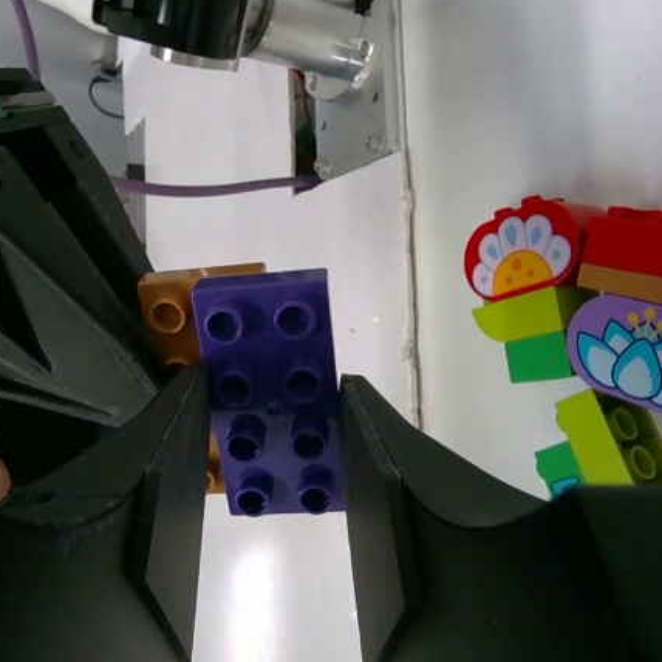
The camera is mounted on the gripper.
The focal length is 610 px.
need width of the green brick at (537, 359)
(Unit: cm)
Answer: approx. 1.9 cm
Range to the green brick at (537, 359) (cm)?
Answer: approx. 26.5 cm
